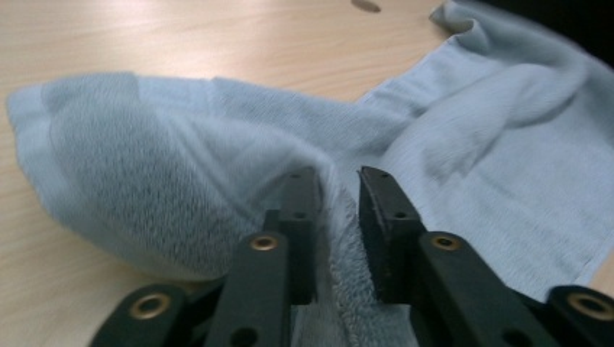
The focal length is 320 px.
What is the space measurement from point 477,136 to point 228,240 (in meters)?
0.21

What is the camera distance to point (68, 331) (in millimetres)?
137

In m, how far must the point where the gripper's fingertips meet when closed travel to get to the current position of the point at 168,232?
0.06

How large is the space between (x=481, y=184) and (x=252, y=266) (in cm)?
24.7

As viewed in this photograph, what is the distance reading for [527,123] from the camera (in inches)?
12.40

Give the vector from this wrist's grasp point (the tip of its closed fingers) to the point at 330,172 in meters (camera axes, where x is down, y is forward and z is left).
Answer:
(-0.008, 0.019, 0.000)

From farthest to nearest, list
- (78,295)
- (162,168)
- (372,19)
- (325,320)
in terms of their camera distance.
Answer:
1. (372,19)
2. (78,295)
3. (162,168)
4. (325,320)

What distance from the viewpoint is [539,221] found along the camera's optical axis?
0.24m

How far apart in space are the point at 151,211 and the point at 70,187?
0.03 m

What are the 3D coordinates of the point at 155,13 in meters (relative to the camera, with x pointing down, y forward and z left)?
(-0.168, 0.327, 0.159)

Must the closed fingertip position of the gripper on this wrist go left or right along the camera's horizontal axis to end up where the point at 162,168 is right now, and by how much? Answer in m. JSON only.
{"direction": "left", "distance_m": 0.061}

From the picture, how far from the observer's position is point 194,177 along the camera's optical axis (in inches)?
4.54

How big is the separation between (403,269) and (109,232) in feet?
0.34

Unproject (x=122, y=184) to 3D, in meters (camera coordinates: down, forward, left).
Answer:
(0.004, 0.107, 0.063)

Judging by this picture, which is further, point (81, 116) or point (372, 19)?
point (372, 19)

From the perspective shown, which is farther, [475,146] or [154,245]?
[475,146]

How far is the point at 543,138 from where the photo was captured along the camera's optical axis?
0.31 m

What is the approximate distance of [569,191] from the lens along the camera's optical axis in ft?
0.92

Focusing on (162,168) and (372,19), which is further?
(372,19)

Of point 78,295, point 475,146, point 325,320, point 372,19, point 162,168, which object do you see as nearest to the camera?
point 325,320

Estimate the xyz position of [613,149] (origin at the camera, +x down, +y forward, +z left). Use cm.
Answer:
(-2.5, 31.7, -31.0)

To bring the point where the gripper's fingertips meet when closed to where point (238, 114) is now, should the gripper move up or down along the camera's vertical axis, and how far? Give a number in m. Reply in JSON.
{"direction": "up", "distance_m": 0.048}

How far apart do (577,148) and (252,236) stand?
378mm

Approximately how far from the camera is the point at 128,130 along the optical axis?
0.372 feet

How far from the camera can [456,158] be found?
0.24 m

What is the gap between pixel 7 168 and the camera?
180mm

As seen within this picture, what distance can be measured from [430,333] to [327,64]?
311mm
